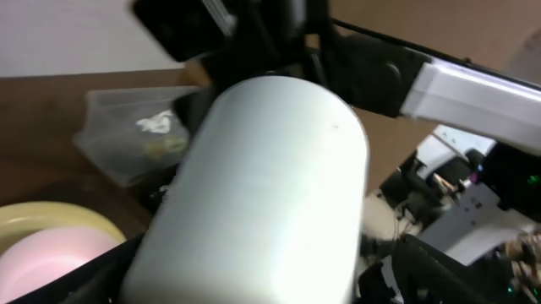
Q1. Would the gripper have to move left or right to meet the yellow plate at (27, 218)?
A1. left

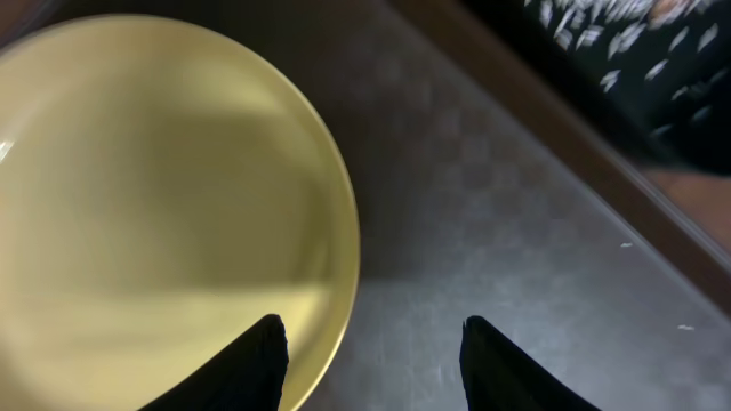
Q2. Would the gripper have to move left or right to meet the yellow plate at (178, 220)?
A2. left

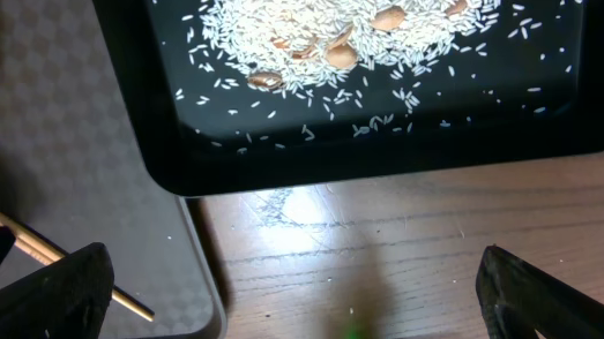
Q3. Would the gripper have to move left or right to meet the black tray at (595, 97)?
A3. right

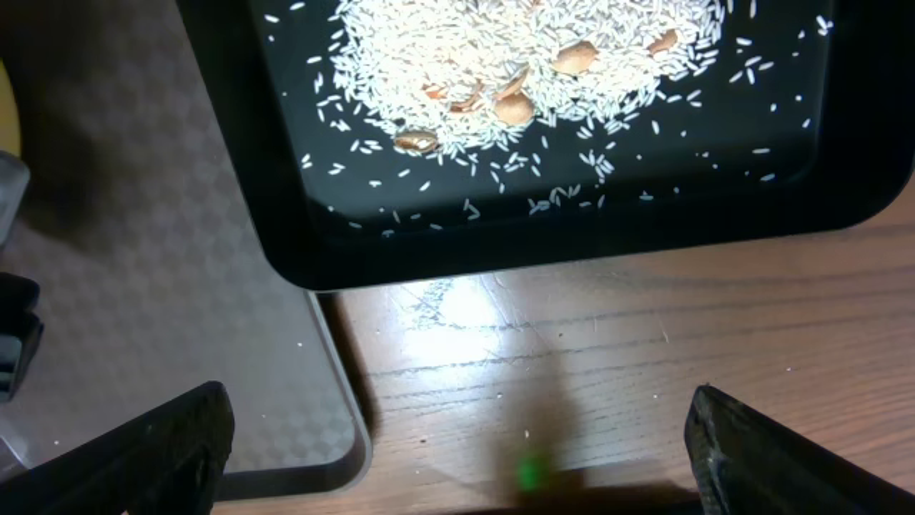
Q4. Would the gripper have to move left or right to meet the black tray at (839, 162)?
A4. right

